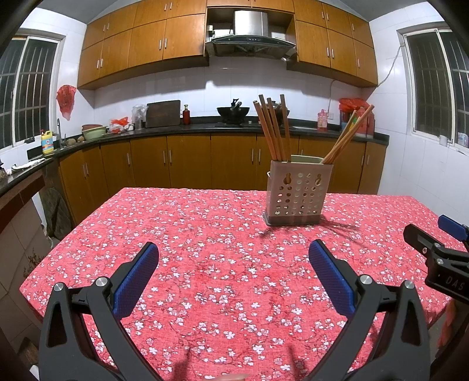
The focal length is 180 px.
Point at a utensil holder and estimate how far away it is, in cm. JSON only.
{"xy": [297, 185], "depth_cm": 34.7}
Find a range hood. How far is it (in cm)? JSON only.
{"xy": [249, 40], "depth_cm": 121.7}
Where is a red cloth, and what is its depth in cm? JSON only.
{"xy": [233, 294], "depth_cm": 22.1}
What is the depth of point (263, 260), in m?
0.286
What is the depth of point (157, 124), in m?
1.828
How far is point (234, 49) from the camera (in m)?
1.416
